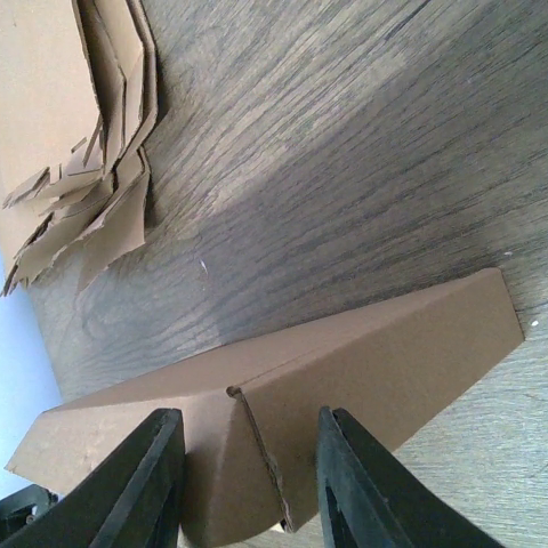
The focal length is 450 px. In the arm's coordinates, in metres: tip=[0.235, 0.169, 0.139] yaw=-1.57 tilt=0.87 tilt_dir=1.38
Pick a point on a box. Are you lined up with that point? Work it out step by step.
Box: pixel (394, 360)
Going straight down, the gripper lands at: (250, 434)
Gap right in the image ≈ 0.005 m
Gap up in the image ≈ 0.004 m
Image right, in the arm's axes = (cos(yaw), sin(yaw)) = (cos(-1.57), sin(-1.57)) = (0.001, -1.000)
Image up, in the arm's axes = (-sin(yaw), cos(yaw)) = (1.000, 0.001)
Move = gap right × image right + gap up × image up = 0.005 × (0.001, -1.000) + 0.004 × (1.000, 0.001) = (0.004, -0.005) m
New position = tip + move = (0.235, 0.169) + (0.004, -0.005) = (0.239, 0.164) m
Distance to move = √(0.004² + (-0.005)²) = 0.006 m
Lined up (within 0.02 m)? 0.006 < 0.02, so yes
